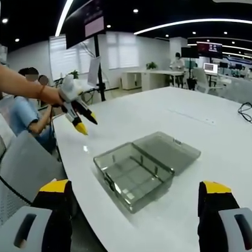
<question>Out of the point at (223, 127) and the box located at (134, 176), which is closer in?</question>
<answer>Pretty sure it's the box located at (134, 176).</answer>
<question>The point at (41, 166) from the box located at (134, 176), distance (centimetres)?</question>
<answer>About 23.1cm.</answer>
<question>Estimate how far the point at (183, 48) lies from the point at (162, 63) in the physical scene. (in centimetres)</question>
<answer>Roughly 317.9cm.</answer>
